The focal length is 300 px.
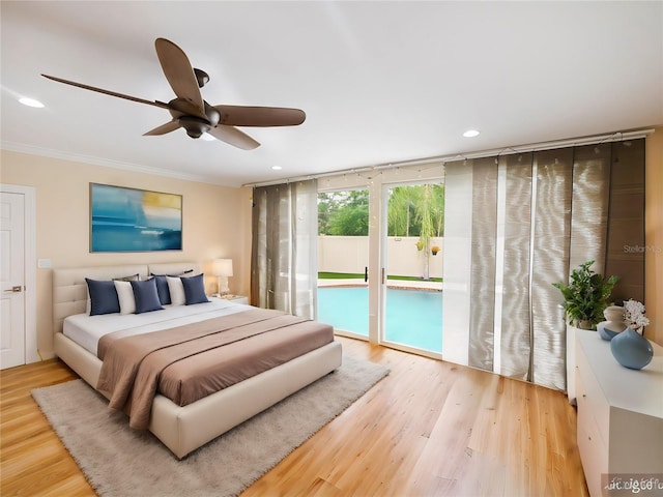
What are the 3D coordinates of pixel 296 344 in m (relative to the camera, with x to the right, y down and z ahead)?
(-0.33, 0.92, 2.87)

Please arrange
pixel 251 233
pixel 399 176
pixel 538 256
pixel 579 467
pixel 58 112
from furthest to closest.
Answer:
1. pixel 251 233
2. pixel 399 176
3. pixel 538 256
4. pixel 58 112
5. pixel 579 467

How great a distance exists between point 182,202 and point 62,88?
9.14ft

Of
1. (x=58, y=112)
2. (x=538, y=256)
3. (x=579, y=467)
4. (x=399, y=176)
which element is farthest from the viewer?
(x=399, y=176)

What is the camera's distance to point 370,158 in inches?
148

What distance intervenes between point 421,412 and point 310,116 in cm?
269

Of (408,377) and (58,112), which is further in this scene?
(408,377)

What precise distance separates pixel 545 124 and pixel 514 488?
2716mm

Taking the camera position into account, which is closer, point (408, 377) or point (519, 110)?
point (519, 110)

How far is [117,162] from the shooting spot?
3.95 meters

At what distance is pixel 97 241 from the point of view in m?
3.88

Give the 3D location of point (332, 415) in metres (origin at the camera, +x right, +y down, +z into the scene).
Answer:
(0.00, 1.40, 2.49)

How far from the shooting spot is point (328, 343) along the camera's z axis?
3.26 m

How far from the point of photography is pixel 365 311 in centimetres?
636

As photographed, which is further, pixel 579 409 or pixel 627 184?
pixel 627 184

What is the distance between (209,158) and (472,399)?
399 centimetres

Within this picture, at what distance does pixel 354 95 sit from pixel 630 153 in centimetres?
253

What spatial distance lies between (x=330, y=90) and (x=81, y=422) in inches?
124

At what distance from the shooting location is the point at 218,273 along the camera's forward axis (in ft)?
16.3

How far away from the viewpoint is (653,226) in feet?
8.36

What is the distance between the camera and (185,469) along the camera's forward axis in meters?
1.89

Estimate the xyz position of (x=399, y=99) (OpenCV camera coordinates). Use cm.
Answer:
(49, -107, 215)

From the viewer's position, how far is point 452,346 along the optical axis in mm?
3609
